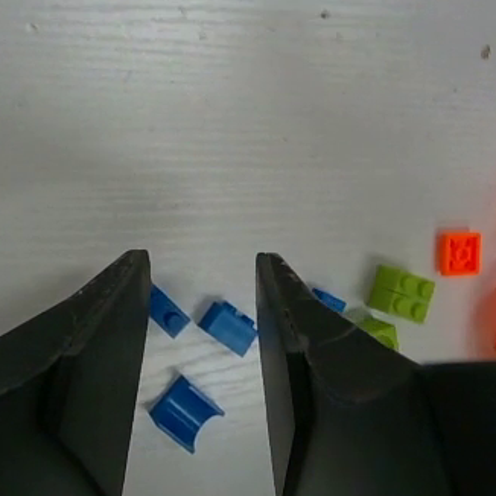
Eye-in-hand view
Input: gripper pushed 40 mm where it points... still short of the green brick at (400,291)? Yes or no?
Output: No
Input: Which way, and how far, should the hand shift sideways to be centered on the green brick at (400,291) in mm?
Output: 63 mm right.
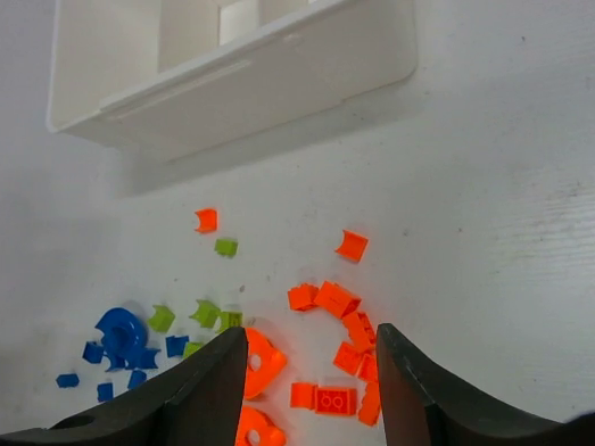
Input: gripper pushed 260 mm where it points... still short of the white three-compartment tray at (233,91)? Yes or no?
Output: No
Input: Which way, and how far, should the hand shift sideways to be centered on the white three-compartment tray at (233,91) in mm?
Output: 52 mm left.
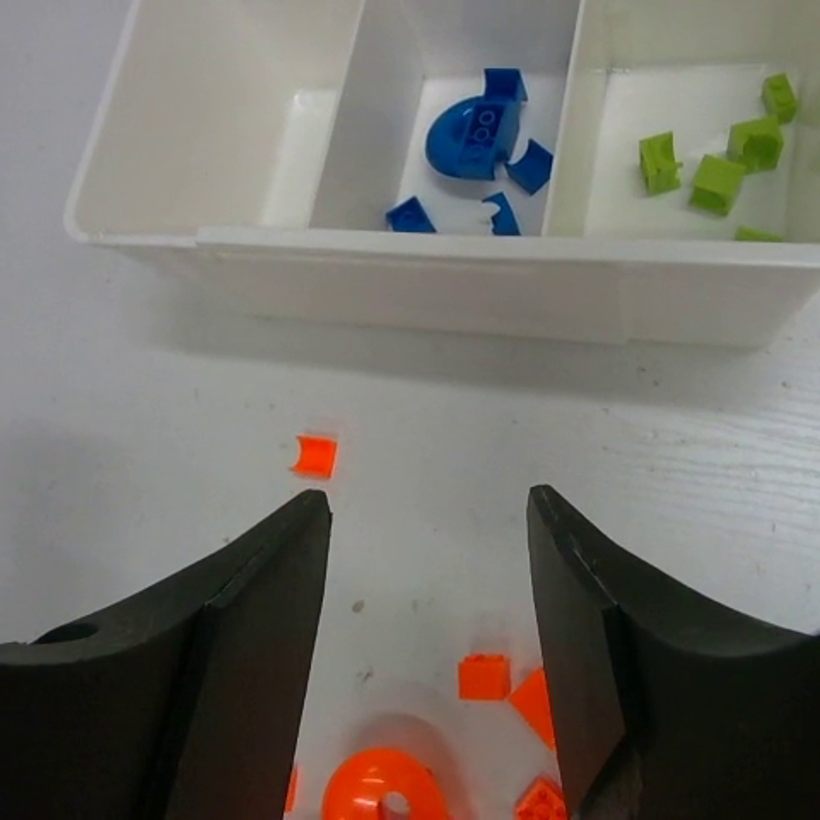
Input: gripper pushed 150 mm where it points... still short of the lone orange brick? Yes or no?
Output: No
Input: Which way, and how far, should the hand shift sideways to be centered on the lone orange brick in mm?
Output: 53 mm left.
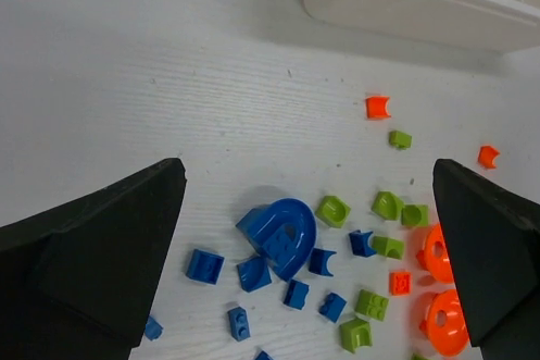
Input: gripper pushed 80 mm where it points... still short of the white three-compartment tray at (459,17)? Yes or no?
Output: Yes
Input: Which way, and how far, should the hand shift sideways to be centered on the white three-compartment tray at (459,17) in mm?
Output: 98 mm right.
